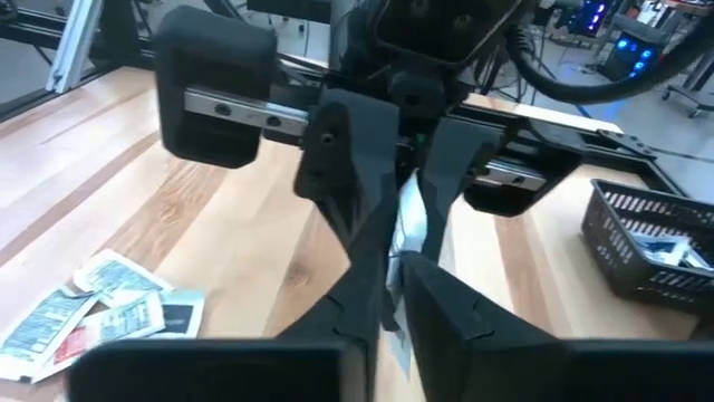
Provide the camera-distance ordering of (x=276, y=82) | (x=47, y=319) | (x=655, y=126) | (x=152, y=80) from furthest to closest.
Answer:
(x=655, y=126) → (x=152, y=80) → (x=47, y=319) → (x=276, y=82)

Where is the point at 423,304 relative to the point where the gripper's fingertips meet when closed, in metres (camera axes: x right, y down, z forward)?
(0.004, 0.005, -0.027)

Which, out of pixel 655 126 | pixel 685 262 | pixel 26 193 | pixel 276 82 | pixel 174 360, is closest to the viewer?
pixel 174 360

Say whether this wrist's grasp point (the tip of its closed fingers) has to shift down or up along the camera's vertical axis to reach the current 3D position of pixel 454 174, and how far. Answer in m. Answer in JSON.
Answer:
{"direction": "up", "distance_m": 0.029}

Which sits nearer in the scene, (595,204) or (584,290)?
(584,290)

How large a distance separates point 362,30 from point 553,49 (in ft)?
17.319

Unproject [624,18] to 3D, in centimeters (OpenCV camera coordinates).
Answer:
(308.7, -211.5, 413.3)

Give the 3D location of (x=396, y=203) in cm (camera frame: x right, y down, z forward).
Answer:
(1.4, 0.1, 13.0)

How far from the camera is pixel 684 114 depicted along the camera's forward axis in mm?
3612

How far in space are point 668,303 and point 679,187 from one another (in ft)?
0.739

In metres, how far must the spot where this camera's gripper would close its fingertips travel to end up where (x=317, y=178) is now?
0.053

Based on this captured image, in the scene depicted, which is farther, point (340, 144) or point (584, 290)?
point (584, 290)

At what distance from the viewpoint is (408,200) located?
13.1 centimetres

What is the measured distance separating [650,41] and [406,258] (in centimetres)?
494.4

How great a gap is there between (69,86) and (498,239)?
19.96 inches

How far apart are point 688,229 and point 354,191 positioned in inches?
15.47

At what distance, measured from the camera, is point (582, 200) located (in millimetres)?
413

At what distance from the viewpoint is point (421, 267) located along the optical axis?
0.296 feet

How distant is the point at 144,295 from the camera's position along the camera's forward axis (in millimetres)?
227

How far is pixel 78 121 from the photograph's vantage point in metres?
0.378

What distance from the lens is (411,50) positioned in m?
0.143

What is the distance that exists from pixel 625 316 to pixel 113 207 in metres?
0.421

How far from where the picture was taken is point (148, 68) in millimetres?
499

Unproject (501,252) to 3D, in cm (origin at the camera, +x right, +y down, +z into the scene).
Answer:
(13.0, 4.6, 32.3)

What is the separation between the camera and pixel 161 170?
0.337 metres

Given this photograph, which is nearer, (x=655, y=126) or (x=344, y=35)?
(x=344, y=35)

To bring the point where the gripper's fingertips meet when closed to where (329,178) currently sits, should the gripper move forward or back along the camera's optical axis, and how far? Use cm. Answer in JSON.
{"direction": "forward", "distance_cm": 3.6}
